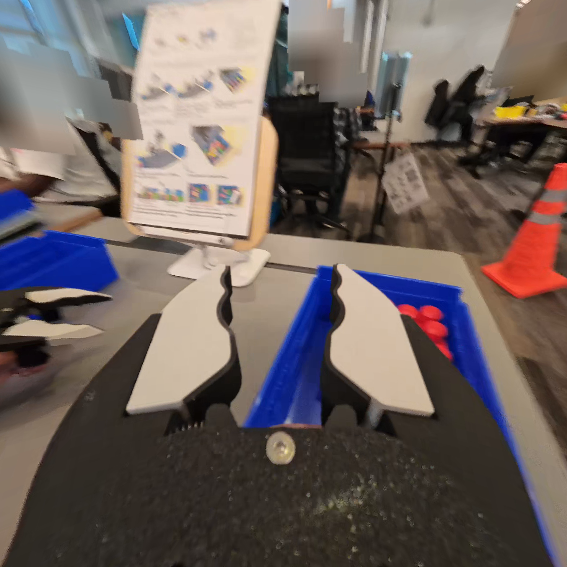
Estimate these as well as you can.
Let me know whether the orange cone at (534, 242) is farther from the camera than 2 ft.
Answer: yes
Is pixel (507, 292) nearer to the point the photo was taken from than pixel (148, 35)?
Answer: no
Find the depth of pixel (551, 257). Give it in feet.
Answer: ~4.5 ft
